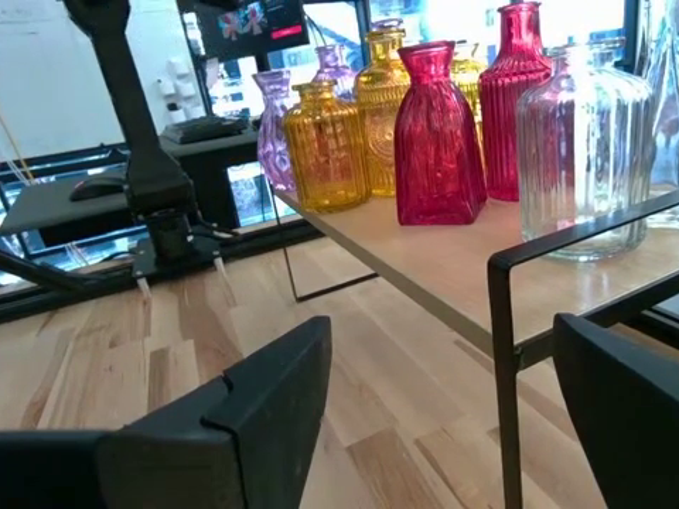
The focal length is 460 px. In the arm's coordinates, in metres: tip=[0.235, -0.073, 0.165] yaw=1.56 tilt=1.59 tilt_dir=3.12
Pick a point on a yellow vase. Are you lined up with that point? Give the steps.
Yellow vase: pixel (324, 135)
Spot straight below the gripper: below the image
Error right in the image ≈ -0.064 m
Error up in the image ≈ 0.258 m
Image right, in the arm's axes = (cos(yaw), sin(yaw)) = (cos(1.56), sin(1.56)) = (0.011, 1.000)
Image up, in the arm's axes = (-sin(yaw), cos(yaw)) = (-1.000, 0.011)
Move = error right · image right + error up · image up = -0.064 · (0.011, 1.000) + 0.258 · (-1.000, 0.011) = (-0.259, -0.061) m
Target = tip + move = (0.235, -0.073) + (-0.259, -0.061) = (-0.024, -0.134) m
Length of the move = √((-0.259)² + (-0.061)²) = 0.266 m
Lined up (within 0.02 m)? 0.266 ≥ 0.02, so no
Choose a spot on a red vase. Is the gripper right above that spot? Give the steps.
Red vase: pixel (440, 197)
Spot straight below the gripper: below the image
Error right in the image ≈ 0.014 m
Error up in the image ≈ 0.193 m
Image right, in the arm's axes = (cos(yaw), sin(yaw)) = (cos(1.56), sin(1.56)) = (0.011, 1.000)
Image up, in the arm's axes = (-sin(yaw), cos(yaw)) = (-1.000, 0.011)
Move = error right · image right + error up · image up = 0.014 · (0.011, 1.000) + 0.193 · (-1.000, 0.011) = (-0.193, 0.016) m
Target = tip + move = (0.235, -0.073) + (-0.193, 0.016) = (0.042, -0.057) m
Length of the move = √((-0.193)² + 0.016²) = 0.194 m
Lined up (within 0.02 m)? 0.194 ≥ 0.02, so no
